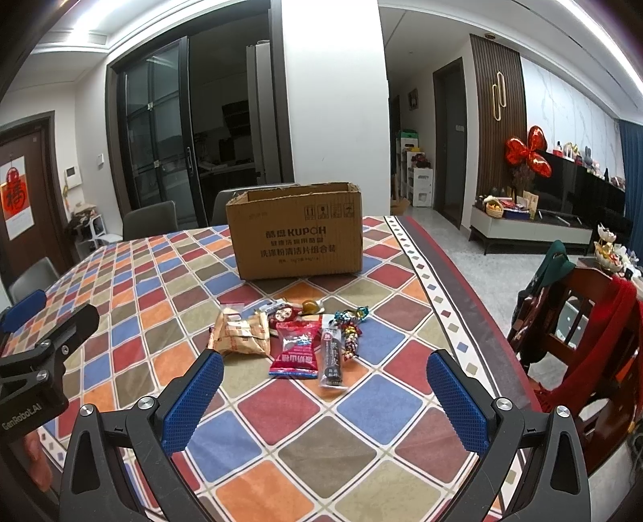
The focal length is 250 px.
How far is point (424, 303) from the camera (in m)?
0.362
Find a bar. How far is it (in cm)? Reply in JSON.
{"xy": [332, 357], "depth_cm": 26.9}
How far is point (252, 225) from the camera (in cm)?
39.7
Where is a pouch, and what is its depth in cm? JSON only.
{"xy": [296, 349], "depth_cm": 27.8}
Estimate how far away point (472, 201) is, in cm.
216.7
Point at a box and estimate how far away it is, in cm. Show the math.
Location: (296, 231)
Edge pixels: (230, 235), (362, 226)
Apparent size = √((362 − 230)² + (235 − 226)²) = 132 px
True size ≈ 22.6 cm
Distance = focal length × true size ÷ apparent size = 250 × 22.6 ÷ 132 = 42.8 cm
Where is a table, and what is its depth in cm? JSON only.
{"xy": [402, 406], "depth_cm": 22.1}
